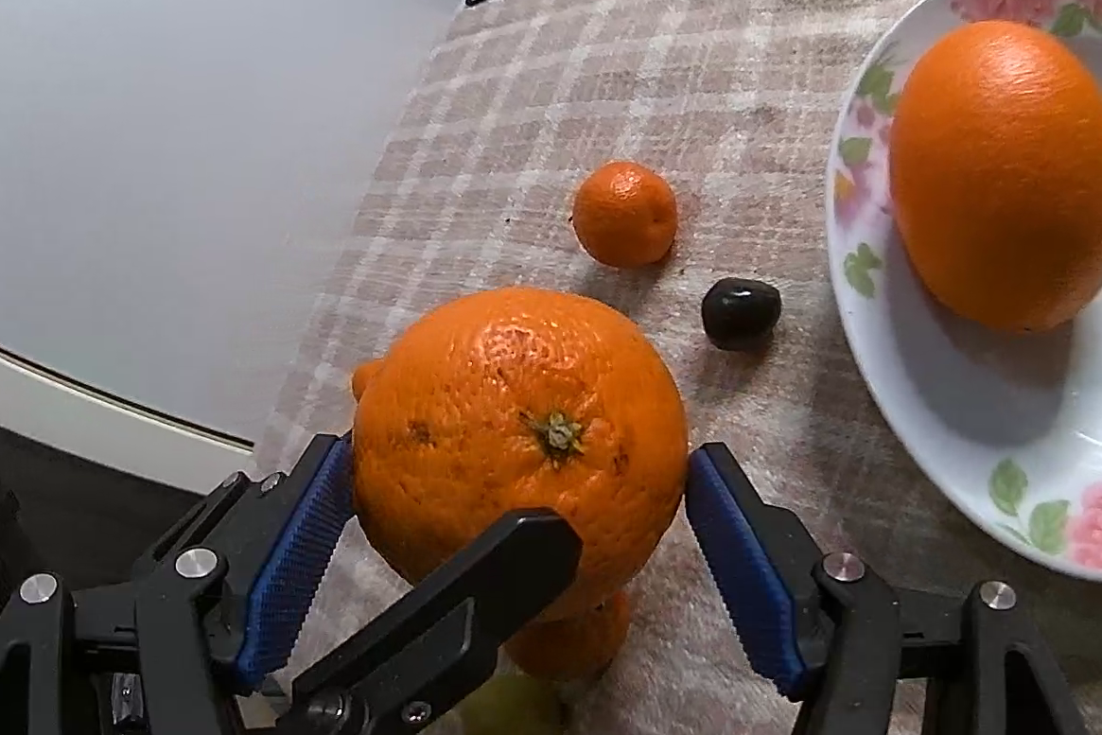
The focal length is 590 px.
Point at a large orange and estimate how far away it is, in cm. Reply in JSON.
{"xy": [512, 398], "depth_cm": 10.2}
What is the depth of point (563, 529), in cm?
8.8
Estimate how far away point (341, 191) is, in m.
0.39
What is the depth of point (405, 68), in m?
0.41
